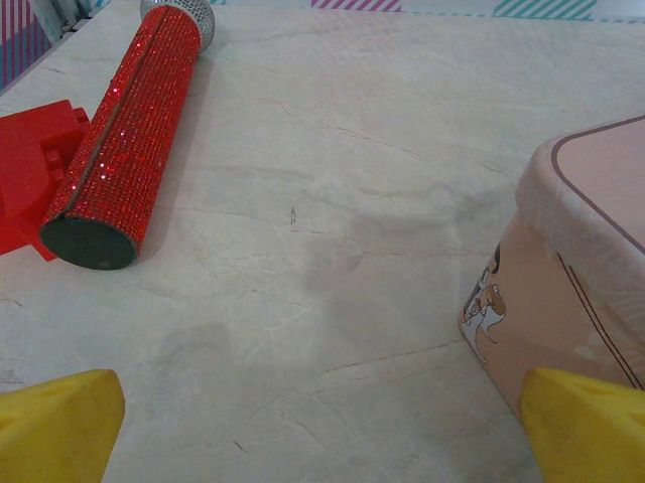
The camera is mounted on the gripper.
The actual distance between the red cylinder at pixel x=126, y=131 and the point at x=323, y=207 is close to 10.1 cm.
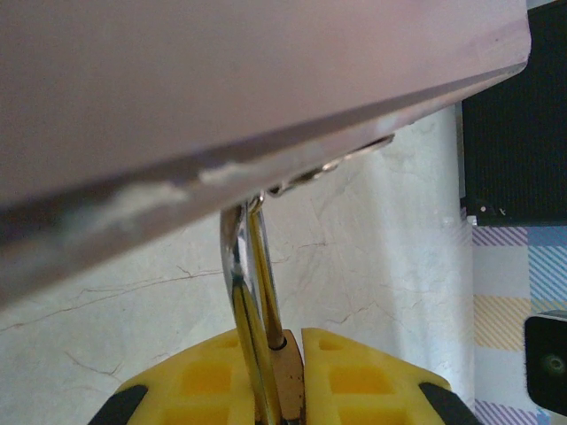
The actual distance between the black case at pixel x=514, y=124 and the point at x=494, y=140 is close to 3.0 cm.
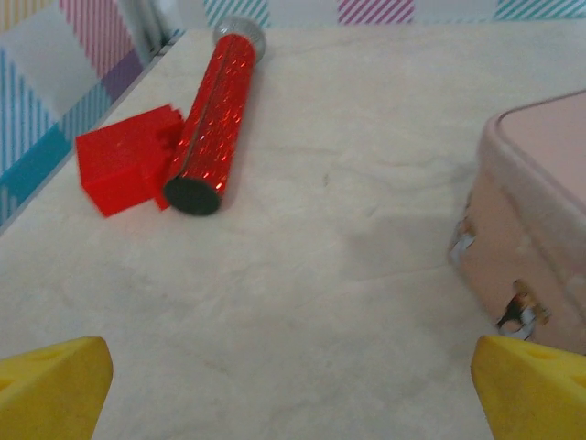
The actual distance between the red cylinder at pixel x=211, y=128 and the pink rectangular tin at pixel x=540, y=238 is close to 19.8 cm.
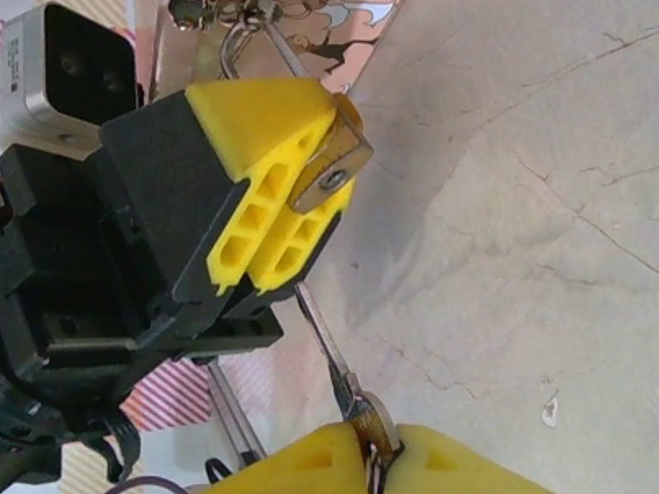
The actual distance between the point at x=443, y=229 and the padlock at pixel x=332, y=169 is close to 5.1 cm.
